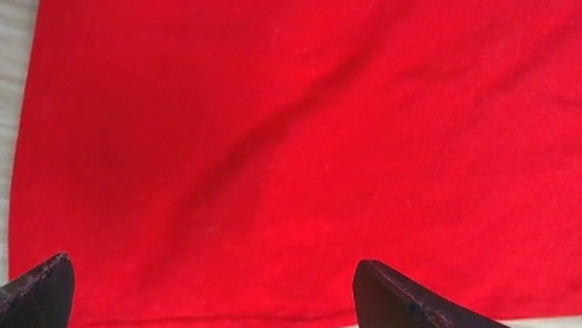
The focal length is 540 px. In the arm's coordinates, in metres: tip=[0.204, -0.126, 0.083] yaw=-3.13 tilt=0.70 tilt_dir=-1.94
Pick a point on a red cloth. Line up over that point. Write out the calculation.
Red cloth: pixel (297, 78)
Where the gripper would land: (165, 211)
Gap right in the picture ≈ 0.056 m
Gap up in the picture ≈ 0.052 m
Picture right, in the arm's axes = (cos(yaw), sin(yaw)) = (cos(-3.13), sin(-3.13)) = (-1.000, -0.012)
Picture up, in the arm's axes = (-sin(yaw), cos(yaw)) = (0.012, -1.000)
Move = gap right × picture right + gap up × picture up = 0.056 × (-1.000, -0.012) + 0.052 × (0.012, -1.000) = (-0.055, -0.053) m
Goal = tip + move = (0.204, -0.126) + (-0.055, -0.053) = (0.149, -0.179) m
Distance to move = √((-0.055)² + (-0.053)²) = 0.076 m
Lined up before moving (within 0.02 m)? 0.076 ≥ 0.02, so no
